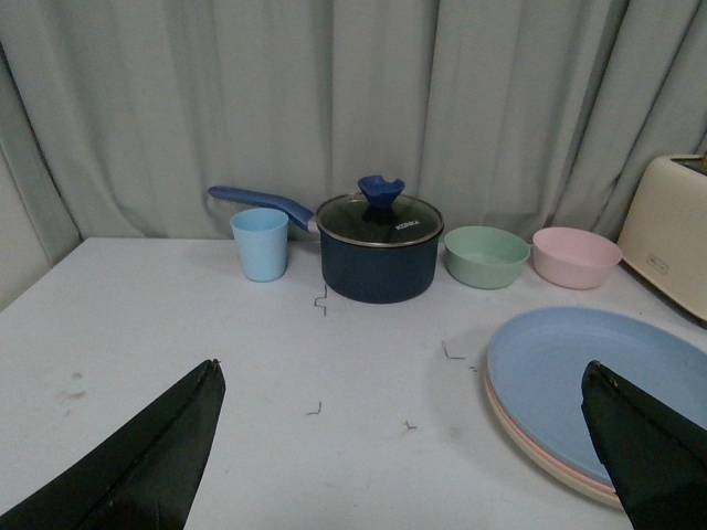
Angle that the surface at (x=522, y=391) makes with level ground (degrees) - 9 degrees
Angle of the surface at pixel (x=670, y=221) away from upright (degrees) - 0 degrees
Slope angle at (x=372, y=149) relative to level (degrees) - 83 degrees
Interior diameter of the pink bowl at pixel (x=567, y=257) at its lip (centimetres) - 10.7 centimeters
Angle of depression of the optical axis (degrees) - 30 degrees
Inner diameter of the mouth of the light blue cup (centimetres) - 6.5 centimeters
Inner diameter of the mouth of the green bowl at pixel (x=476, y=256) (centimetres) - 10.7 centimeters
